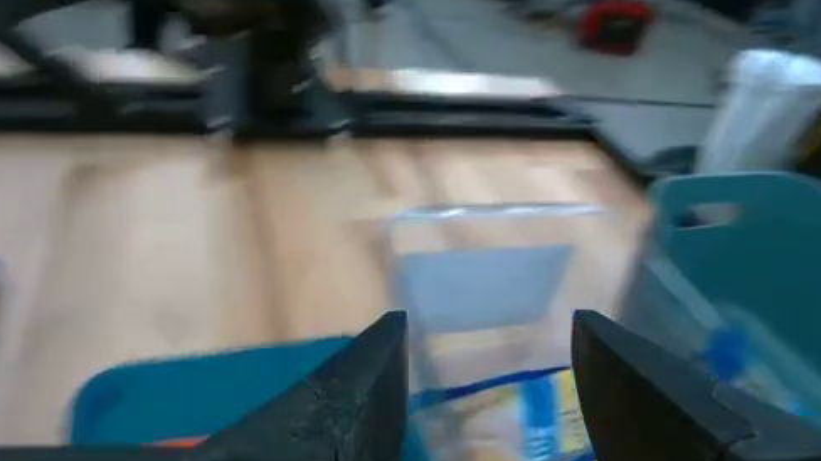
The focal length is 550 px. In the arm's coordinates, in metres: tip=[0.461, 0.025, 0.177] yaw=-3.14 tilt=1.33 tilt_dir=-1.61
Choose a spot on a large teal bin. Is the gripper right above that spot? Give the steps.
Large teal bin: pixel (786, 295)
Spot straight below the gripper: below the image
Offset right in the image ~ 0.278 m
Offset up in the image ~ 0.237 m
Image right, in the arm's axes = (cos(yaw), sin(yaw)) = (cos(-3.14), sin(-3.14)) = (-1.000, -0.002)
Image up, in the arm's axes = (-sin(yaw), cos(yaw)) = (0.002, -1.000)
Move = offset right * image right + offset up * image up = 0.278 * (-1.000, -0.002) + 0.237 * (0.002, -1.000) = (-0.278, -0.238) m
New position = tip + move = (0.461, 0.025) + (-0.278, -0.238) = (0.183, -0.213) m
Length of the move = sqrt((-0.278)**2 + (-0.238)**2) = 0.366 m
Lined up (within 0.02 m)? 0.366 >= 0.02, so no
